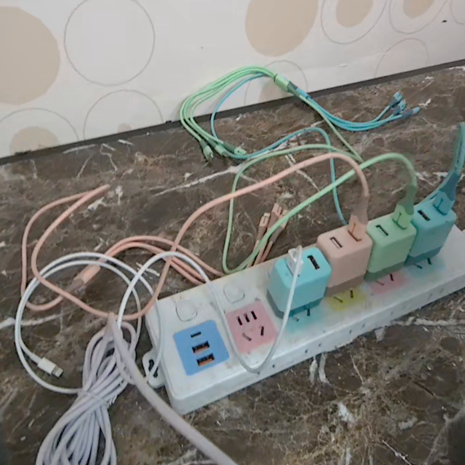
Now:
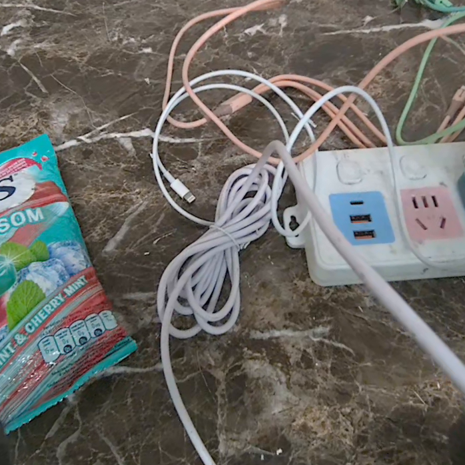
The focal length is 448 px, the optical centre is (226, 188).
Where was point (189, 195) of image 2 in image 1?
[56, 369]
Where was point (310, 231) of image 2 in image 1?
[164, 370]
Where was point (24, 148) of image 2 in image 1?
out of view
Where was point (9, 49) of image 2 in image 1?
out of view
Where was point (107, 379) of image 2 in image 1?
out of view
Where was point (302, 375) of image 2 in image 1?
out of view
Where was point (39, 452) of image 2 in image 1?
out of view
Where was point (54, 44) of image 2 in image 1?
out of view
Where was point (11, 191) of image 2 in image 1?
out of view
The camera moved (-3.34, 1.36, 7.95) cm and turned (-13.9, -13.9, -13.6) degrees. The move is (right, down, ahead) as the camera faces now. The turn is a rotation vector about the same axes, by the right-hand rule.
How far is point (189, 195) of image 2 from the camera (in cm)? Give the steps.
Match in image 1: (56, 369)
Lens distortion: small, but non-square pixels can throw off triangulation
Depth by eye ≈ 31.1 cm
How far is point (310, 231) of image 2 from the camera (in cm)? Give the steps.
Match in image 1: (164, 370)
Lens distortion: small, but non-square pixels can throw off triangulation
Depth by eye ≈ 27.3 cm
